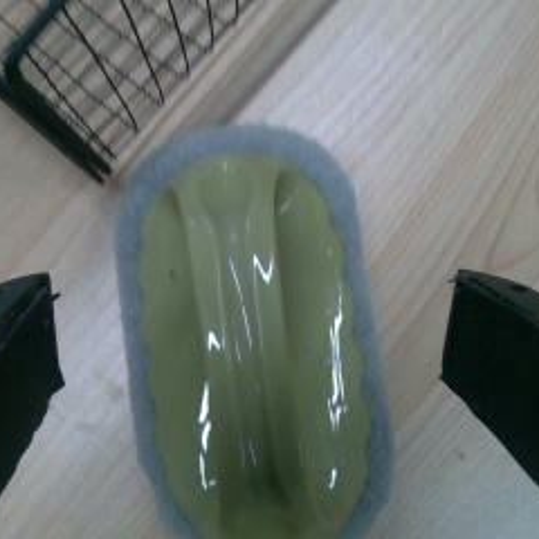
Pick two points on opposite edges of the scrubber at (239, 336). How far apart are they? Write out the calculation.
Actual size ~ 8.7 cm
Edges: (125, 348), (371, 323)
Size in the image = sqrt((371 - 125)**2 + (348 - 323)**2) = 247 px
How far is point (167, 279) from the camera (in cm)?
14.3
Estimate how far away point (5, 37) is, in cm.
19.8
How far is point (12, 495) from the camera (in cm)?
17.6
